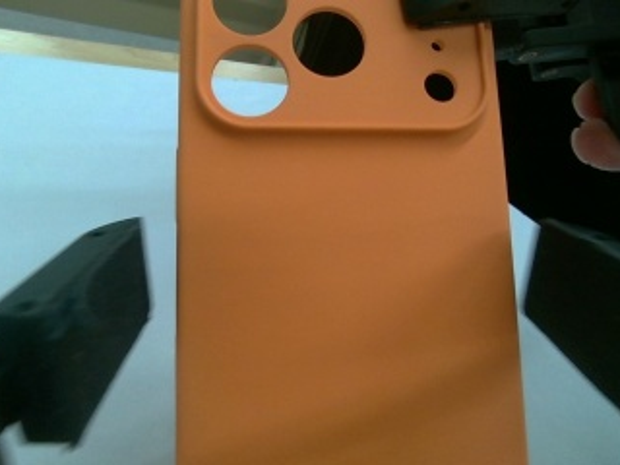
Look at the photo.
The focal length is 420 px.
Q: distance between pixel (x=134, y=371) and the orange case at (x=347, y=270), in m? Use a full sentence. Pixel (x=134, y=371) and the orange case at (x=347, y=270) are 0.110 m apart.
please estimate depth for the orange case at (x=347, y=270)
In m, please. Use a full sentence. The estimated depth of the orange case at (x=347, y=270) from the camera is 0.080 m.
I want to know how far pixel (x=41, y=154) is from the camera. In m, please. Use a full sentence. The distance between the camera and pixel (x=41, y=154) comes out to 0.221 m.
Depth reading at pixel (x=597, y=398), in m? Use a full sentence. Looking through the camera, pixel (x=597, y=398) is about 0.244 m away.
Tell me the distance from the viewpoint to pixel (x=388, y=134). In m, please. Use a full sentence. The camera is separated from pixel (x=388, y=134) by 0.083 m.
distance camera pixel (x=456, y=378)
In m, please. Use a full sentence. The range from the camera to pixel (x=456, y=378) is 0.080 m.
